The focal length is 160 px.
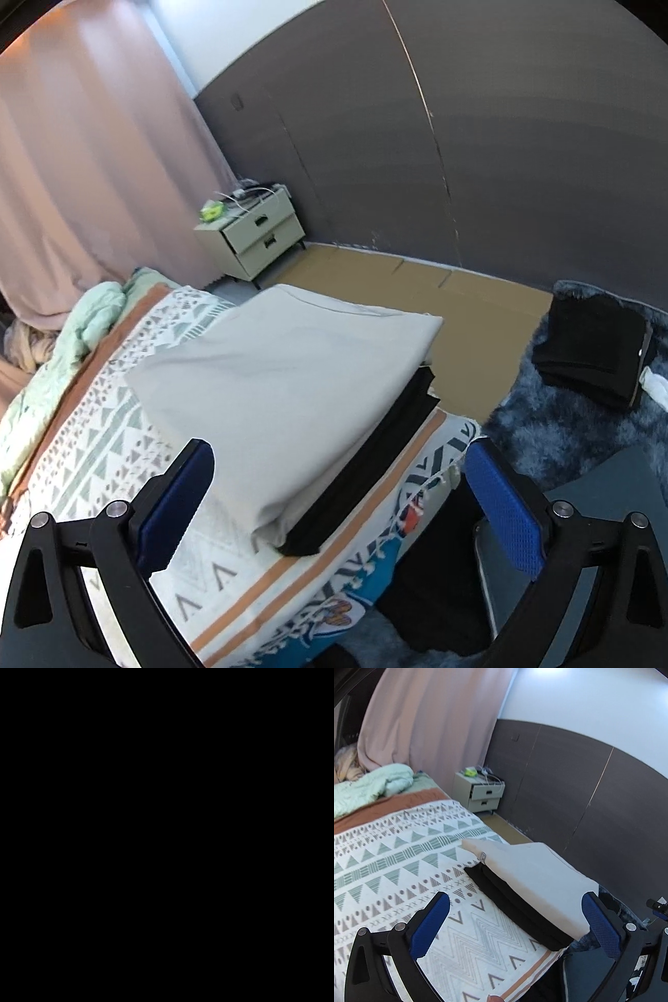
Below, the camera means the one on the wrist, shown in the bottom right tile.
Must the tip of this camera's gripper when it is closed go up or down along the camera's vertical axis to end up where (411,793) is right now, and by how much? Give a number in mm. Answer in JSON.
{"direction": "up", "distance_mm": 345}

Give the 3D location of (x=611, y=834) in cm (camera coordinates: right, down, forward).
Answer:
(85.6, -2.0, 101.9)

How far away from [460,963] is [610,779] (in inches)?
53.42

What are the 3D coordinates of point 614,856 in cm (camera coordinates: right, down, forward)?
(90.2, 16.0, 101.9)

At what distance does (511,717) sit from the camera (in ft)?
4.752

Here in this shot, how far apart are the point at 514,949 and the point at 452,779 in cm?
168.9

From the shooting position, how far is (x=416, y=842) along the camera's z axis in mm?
607

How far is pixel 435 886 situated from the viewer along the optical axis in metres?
0.464

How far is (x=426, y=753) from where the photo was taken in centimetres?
128.2

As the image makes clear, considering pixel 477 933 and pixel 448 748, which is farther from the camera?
pixel 448 748

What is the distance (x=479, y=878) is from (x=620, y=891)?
1.238 m

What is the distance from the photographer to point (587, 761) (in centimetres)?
104.0

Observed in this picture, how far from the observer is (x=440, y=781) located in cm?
155.6

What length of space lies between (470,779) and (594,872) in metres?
1.459

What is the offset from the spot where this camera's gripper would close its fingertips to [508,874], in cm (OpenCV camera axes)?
(0.8, 5.7, 27.2)

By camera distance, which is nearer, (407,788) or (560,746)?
(407,788)

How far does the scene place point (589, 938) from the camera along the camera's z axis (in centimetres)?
75.8

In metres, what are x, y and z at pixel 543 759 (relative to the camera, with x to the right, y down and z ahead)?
(0.383, -0.712, 1.329)

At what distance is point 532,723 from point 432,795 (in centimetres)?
120.2

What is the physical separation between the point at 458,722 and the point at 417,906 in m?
1.627

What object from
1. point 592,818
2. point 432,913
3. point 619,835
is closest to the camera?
point 432,913

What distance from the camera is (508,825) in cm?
176.5

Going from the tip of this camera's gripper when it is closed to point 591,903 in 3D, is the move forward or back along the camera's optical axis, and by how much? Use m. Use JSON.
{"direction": "back", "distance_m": 0.041}

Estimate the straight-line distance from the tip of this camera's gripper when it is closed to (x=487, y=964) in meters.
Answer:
0.322

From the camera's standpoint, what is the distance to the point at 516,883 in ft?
1.263

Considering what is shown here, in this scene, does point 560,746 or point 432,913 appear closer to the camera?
point 432,913

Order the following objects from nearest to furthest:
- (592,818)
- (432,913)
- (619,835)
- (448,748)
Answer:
(432,913), (619,835), (592,818), (448,748)
